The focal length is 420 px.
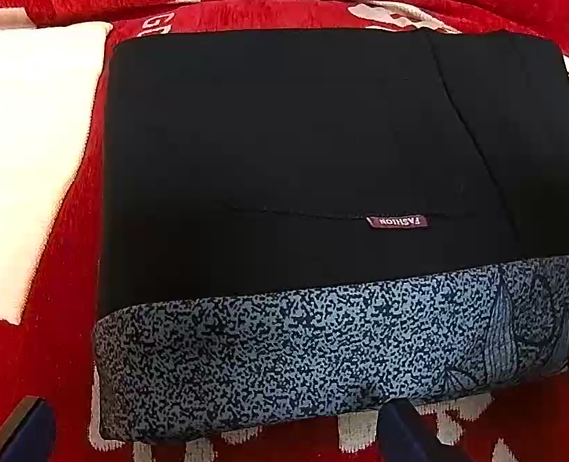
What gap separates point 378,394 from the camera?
4.79 inches

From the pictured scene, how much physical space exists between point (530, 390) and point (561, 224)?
8.2 cm

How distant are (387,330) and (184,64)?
15.1cm

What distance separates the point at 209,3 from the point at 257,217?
12.50 inches

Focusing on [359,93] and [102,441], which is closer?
[102,441]

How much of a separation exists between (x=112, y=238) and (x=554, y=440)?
224 millimetres

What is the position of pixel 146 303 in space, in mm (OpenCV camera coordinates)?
(-41, 21, 120)

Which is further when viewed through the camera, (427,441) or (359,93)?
(359,93)

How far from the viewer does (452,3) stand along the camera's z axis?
1.222 ft

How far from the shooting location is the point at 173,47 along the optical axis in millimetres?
200

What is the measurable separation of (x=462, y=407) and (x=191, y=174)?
0.503ft

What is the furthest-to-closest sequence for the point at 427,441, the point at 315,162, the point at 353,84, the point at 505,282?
the point at 353,84
the point at 315,162
the point at 505,282
the point at 427,441

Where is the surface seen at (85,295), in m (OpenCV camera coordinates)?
(-0.095, 0.030, 0.187)

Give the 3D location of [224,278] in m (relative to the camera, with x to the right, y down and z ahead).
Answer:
(-0.018, 0.014, 0.126)

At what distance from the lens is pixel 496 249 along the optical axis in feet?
0.473

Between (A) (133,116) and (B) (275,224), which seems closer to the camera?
(B) (275,224)

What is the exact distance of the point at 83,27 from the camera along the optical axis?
341mm

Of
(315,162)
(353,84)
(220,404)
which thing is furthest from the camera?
(353,84)

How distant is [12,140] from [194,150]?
18.1cm

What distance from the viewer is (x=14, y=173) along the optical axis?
23.2cm

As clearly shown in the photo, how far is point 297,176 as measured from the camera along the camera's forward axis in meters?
0.154

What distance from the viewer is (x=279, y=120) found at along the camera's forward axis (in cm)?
17.0

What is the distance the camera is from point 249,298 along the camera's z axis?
12.1 cm
